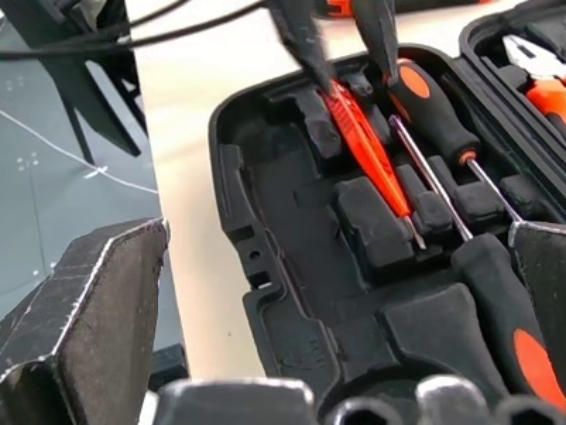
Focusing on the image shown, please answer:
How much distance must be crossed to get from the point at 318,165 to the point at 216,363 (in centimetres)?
11.6

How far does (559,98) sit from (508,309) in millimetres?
126

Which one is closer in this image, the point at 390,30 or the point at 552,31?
the point at 390,30

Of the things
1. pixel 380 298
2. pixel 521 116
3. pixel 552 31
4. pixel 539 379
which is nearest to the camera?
pixel 539 379

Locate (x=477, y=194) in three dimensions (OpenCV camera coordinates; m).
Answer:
(0.086, -0.008, 0.244)

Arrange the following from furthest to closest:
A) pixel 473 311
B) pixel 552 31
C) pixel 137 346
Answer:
1. pixel 552 31
2. pixel 473 311
3. pixel 137 346

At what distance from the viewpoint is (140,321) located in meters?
0.09

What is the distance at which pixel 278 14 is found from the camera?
0.27m

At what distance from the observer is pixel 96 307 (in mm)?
68

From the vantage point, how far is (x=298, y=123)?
32.0 centimetres

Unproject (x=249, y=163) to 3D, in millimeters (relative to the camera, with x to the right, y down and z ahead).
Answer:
(-18, -27, 308)

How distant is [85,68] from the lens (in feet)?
3.36

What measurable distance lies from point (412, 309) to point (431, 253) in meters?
0.04

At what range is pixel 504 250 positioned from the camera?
223mm

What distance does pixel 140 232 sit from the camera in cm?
8.9

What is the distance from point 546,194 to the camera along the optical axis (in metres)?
0.24

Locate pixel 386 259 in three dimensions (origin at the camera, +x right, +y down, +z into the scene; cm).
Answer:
(4.4, 2.0, 23.6)

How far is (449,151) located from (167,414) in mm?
239

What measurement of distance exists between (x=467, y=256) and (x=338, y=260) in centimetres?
5.9

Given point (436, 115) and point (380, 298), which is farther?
point (436, 115)

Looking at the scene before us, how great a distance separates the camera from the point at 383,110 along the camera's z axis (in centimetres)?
31.5

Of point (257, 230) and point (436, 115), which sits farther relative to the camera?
point (436, 115)

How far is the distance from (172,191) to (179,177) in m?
0.01
